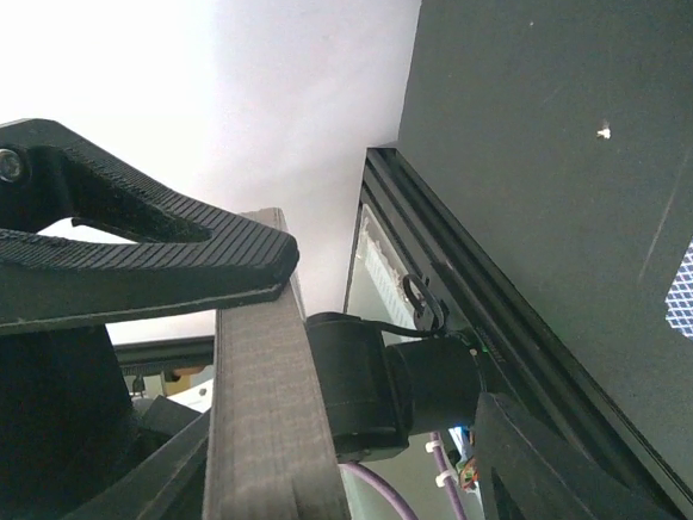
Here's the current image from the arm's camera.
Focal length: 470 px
<question>Need depth of the surface at 75,249 from the camera.</question>
<answer>Around 7.4 centimeters.</answer>
<question>Depth of the surface at 554,67 from the viewer?</question>
<answer>Around 25.2 centimeters.</answer>
<question>Can you estimate how far the surface at 389,226 is from the surface at 507,246?</question>
<answer>Around 20.7 centimeters.</answer>
<question>Looking from the camera, how much further away is the surface at 106,353 than the surface at 530,491?</question>
<answer>Around 6.9 centimeters.</answer>
<question>distance the surface at 75,249 and the surface at 388,230</question>
<answer>Around 43.8 centimeters.</answer>
<question>What's the distance to the surface at 389,226 from the camera position?</question>
<answer>Around 50.1 centimeters.</answer>
